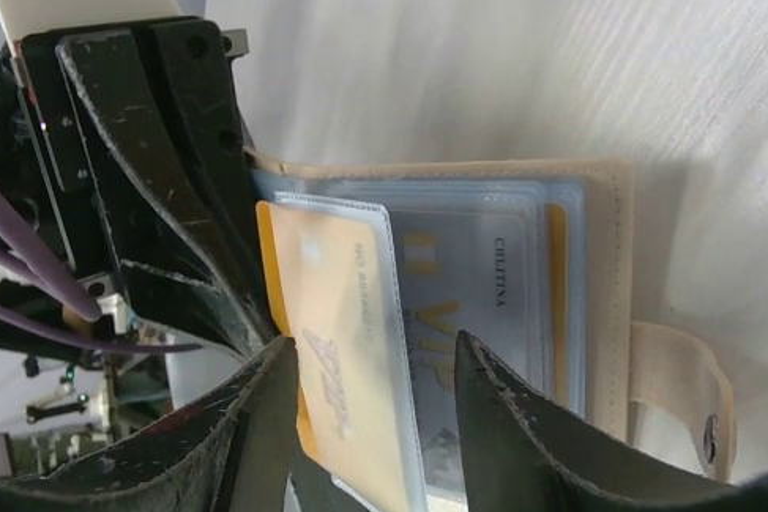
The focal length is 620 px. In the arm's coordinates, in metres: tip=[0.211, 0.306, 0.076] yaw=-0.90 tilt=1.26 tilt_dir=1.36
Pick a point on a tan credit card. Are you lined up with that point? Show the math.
Tan credit card: pixel (327, 304)
Spot straight below the gripper: (377, 350)
Gap right in the picture: about -0.017 m
Gap up in the picture: about 0.009 m
Picture right, in the arm's axes = (cos(yaw), sin(yaw)) = (cos(-0.90), sin(-0.90)) = (0.622, -0.783)
Picture up, in the arm's axes = (-sin(yaw), cos(yaw)) = (0.783, 0.622)
Move = gap right * picture right + gap up * picture up = -0.017 * (0.622, -0.783) + 0.009 * (0.783, 0.622) = (-0.004, 0.019) m
New position = tip + move = (0.211, 0.306) + (-0.004, 0.019) = (0.207, 0.325) m
Distance to move = sqrt((-0.004)^2 + 0.019^2) = 0.019 m
Lined up (within 0.02 m)? 0.019 < 0.02, so yes
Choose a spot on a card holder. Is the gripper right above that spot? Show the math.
Card holder: pixel (653, 364)
Spot straight below the gripper: (377, 350)
Gap right in the picture: about 0.030 m
Gap up in the picture: about -0.003 m
Picture right, in the arm's axes = (cos(yaw), sin(yaw)) = (cos(-0.90), sin(-0.90)) = (0.622, -0.783)
Picture up, in the arm's axes = (-sin(yaw), cos(yaw)) = (0.783, 0.622)
Move = gap right * picture right + gap up * picture up = 0.030 * (0.622, -0.783) + (-0.003) * (0.783, 0.622) = (0.016, -0.025) m
New position = tip + move = (0.211, 0.306) + (0.016, -0.025) = (0.227, 0.281) m
Distance to move = sqrt(0.016^2 + (-0.025)^2) = 0.030 m
Lined up (within 0.02 m)? 0.030 >= 0.02, so no
